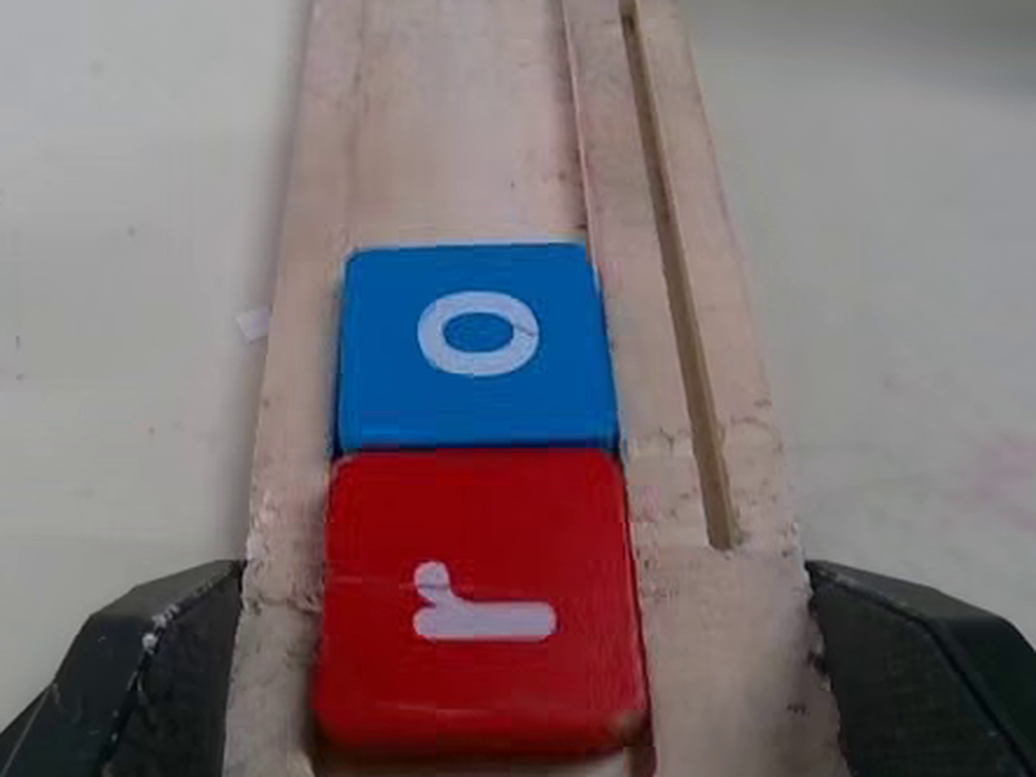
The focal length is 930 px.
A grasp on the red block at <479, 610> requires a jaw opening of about 28mm.
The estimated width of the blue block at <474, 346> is 29mm.
